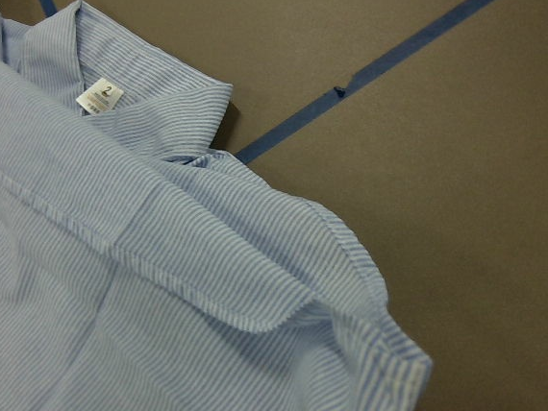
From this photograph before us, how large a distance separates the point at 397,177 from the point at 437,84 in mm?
55

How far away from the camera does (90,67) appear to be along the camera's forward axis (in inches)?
11.92

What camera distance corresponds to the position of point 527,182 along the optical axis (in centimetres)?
19.6

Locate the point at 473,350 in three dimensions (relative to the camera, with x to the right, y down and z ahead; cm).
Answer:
(8.0, 5.8, 17.9)

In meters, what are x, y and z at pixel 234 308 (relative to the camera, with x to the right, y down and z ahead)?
(-0.016, 0.041, 0.177)

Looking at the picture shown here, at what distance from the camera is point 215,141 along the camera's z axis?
0.253 metres

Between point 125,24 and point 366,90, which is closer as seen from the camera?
point 366,90

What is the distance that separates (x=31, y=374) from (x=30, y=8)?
28.6 centimetres

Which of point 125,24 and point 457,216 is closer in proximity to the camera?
point 457,216

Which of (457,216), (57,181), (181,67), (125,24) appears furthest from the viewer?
(125,24)

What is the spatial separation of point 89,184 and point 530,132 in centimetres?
21.0

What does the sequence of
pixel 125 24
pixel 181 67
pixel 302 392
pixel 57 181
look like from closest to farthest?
pixel 302 392
pixel 57 181
pixel 181 67
pixel 125 24

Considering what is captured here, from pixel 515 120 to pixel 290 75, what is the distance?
0.117 metres

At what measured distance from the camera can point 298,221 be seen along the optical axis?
0.607 ft

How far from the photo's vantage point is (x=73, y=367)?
0.676ft

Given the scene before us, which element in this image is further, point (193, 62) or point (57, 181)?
point (193, 62)

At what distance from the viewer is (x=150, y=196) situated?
0.205 m

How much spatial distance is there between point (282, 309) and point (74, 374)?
0.358 feet

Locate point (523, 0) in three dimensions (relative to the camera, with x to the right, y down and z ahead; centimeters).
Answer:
(12.8, -10.5, 22.8)

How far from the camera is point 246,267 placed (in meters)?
0.177

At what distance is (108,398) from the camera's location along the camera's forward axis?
0.641 feet

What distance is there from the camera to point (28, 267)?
23.6 centimetres
